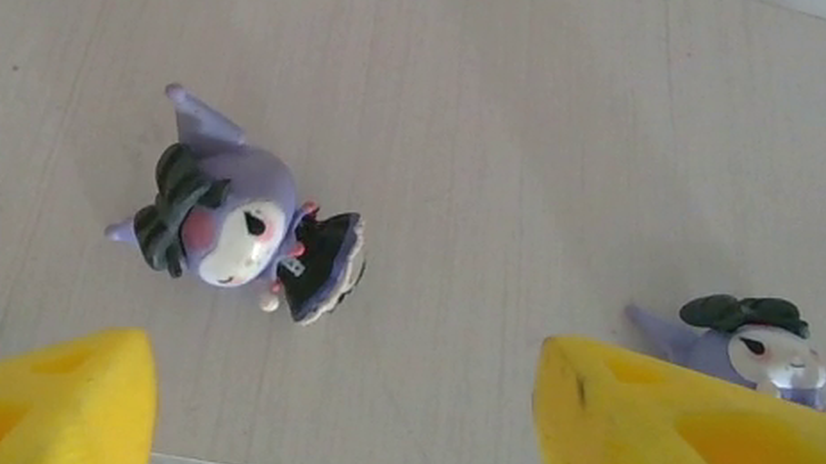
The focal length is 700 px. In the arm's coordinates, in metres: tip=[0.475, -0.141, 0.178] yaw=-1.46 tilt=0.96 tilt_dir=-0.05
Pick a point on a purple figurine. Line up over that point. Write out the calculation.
Purple figurine: at (223, 222)
Going straight down, the gripper lands at: (264, 414)
Error right in the image ≈ -0.017 m
Error up in the image ≈ 0.041 m
Image right, in the arm's axes = (cos(yaw), sin(yaw)) = (cos(-1.46), sin(-1.46)) = (0.111, -0.994)
Image up, in the arm's axes = (-sin(yaw), cos(yaw)) = (0.994, 0.111)
Move = error right * image right + error up * image up = -0.017 * (0.111, -0.994) + 0.041 * (0.994, 0.111) = (0.039, 0.021) m
New position = tip + move = (0.475, -0.141) + (0.039, 0.021) = (0.514, -0.120) m
Distance to move = sqrt(0.039^2 + 0.021^2) = 0.044 m
Lined up before moving (within 0.02 m)? 0.044 >= 0.02, so no
